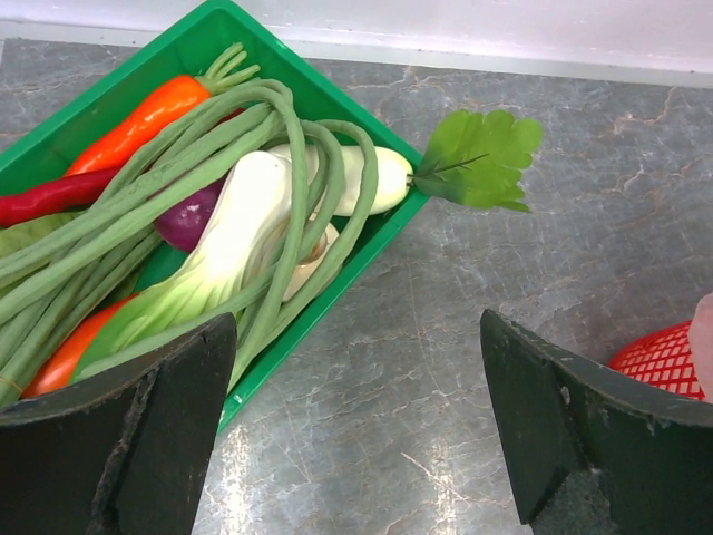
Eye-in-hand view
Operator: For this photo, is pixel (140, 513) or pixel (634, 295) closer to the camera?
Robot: Pixel (140, 513)
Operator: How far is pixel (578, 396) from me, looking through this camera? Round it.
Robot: 8 cm
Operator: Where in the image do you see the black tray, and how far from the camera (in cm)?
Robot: Not in view
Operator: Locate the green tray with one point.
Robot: (318, 99)
